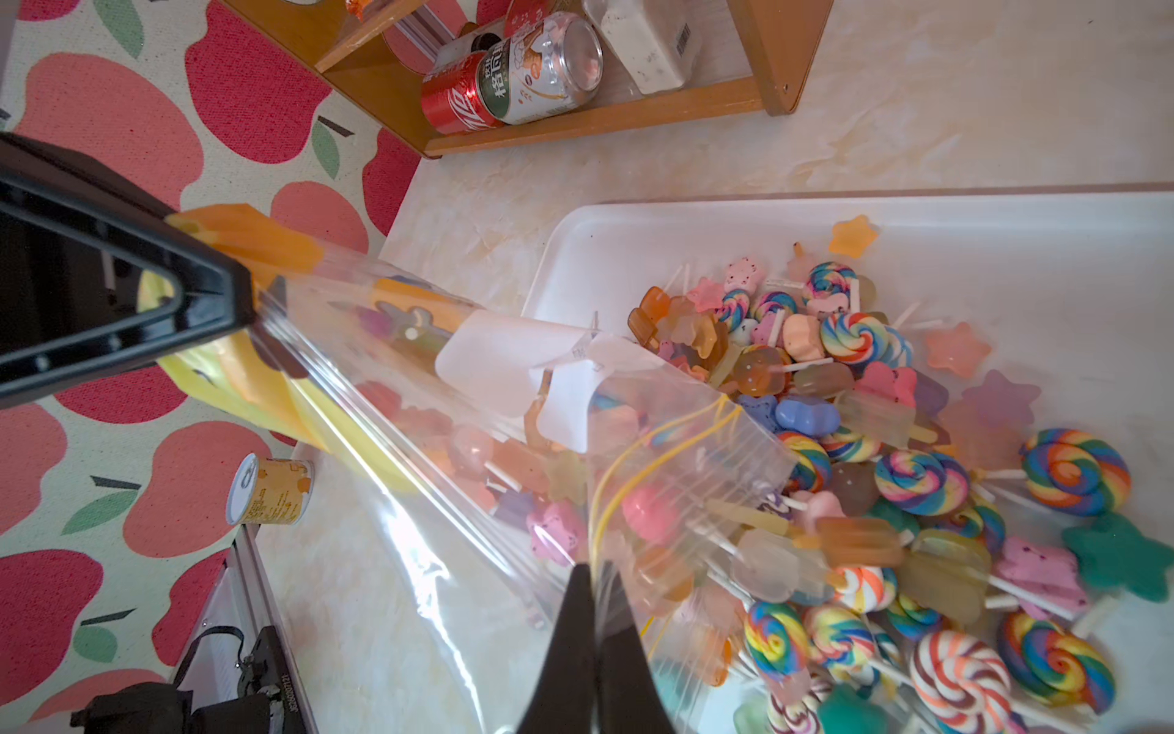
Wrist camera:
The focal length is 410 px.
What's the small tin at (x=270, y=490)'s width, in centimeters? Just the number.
9.4
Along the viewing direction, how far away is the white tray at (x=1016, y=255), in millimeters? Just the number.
177
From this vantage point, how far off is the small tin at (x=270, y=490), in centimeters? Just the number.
47.8
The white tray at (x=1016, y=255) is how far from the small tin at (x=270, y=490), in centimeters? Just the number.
66.0
